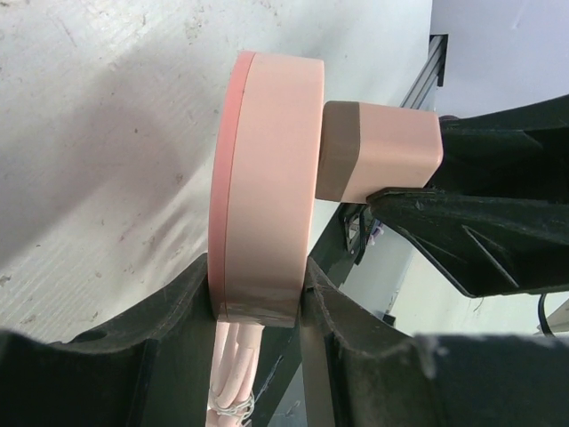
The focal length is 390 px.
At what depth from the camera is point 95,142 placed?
0.523 ft

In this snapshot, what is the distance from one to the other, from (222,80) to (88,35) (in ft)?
0.271

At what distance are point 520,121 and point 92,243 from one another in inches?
7.79

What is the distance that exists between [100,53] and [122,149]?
0.040 metres

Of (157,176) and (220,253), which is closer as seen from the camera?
(220,253)

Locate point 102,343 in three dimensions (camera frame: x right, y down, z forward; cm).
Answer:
(-3.1, 2.2, 6.4)

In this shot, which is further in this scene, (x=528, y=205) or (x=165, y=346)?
(x=528, y=205)

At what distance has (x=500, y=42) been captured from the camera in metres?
0.599

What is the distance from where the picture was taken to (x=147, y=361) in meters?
0.065

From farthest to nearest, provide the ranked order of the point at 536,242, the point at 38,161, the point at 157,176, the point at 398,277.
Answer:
the point at 398,277, the point at 157,176, the point at 536,242, the point at 38,161

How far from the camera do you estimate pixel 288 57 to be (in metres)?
0.120

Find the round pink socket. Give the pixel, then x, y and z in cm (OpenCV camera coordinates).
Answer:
(269, 160), at (-0.4, -1.4, 10.2)

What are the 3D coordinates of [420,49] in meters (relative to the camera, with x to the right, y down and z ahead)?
(0.185, -0.225, 0.534)

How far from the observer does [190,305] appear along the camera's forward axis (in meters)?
0.096

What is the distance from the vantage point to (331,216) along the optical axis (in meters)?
0.420

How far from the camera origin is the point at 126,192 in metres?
0.180

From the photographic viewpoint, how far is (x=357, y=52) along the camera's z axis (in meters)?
0.363

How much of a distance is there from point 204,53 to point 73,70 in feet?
0.242
